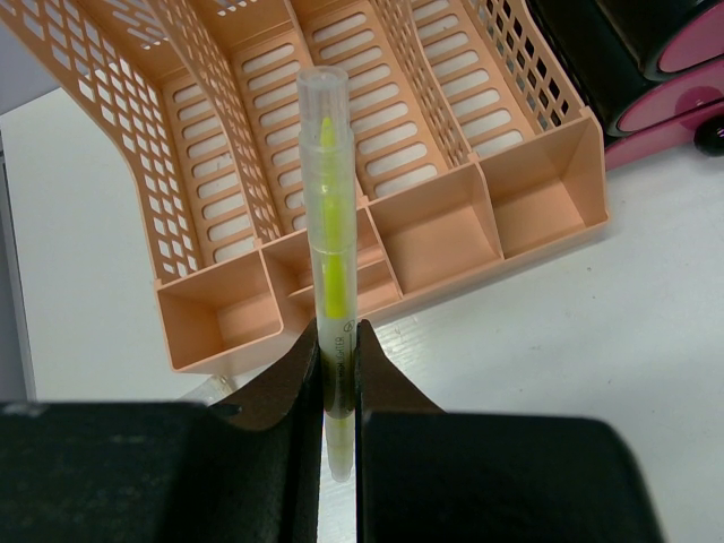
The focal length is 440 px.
Prompt: Tell me the distance from the viewpoint to the rack at (436, 243).
Response: Roughly 0.352 meters.

Prompt: Please tell me the depth of pixel (19, 378) as seen from the camera.
Response: Roughly 0.433 meters.

Prompt: which one closer to camera, pixel (612, 239) or pixel (59, 274)?
Response: Pixel (612, 239).

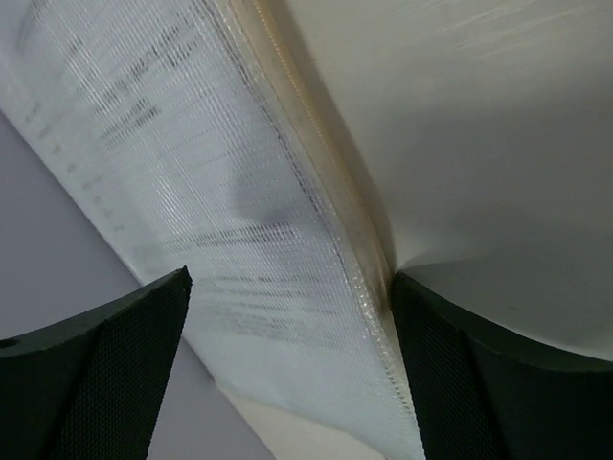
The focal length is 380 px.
Prompt: Tell me the distance from the viewpoint to the sleeve at (238, 220).
Response: Roughly 0.166 meters.

Prompt: Please tell me the depth of pixel (450, 227) as seen from the camera.
Response: Roughly 0.119 meters.

Prompt: which one closer to camera, pixel (424, 214) or pixel (64, 224)?
Response: Pixel (424, 214).

